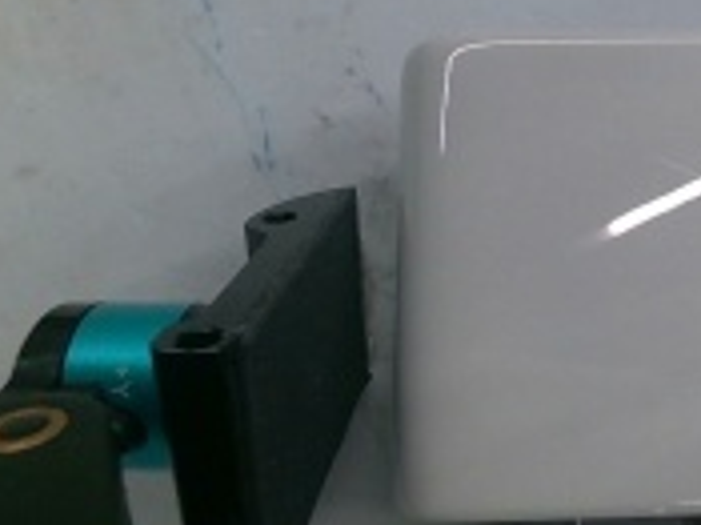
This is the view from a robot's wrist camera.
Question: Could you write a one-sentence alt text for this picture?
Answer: A black and teal robot gripper part sits beside a glossy, pale object with rounded corners on a light, marked surface.

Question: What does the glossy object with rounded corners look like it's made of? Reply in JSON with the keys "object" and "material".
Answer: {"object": "glossy object with rounded corners", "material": "plastic"}

Question: The point at (458, 154) to the spot near (630, 282), how far? No need to be exact. Write numbers in words.
Answer: two centimetres

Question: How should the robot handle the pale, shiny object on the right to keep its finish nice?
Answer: Gently, without scraping its surface

Question: Depth of the point at (546, 274) from the viewer? No need to be exact. Write numbers in words.
Answer: seven centimetres

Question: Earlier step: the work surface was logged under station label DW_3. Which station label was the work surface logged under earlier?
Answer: The work surface was logged under station label DW_3.

Question: Depth estimate for the spot near (630, 282), please. No need to be exact. Write numbers in words.
Answer: seven centimetres

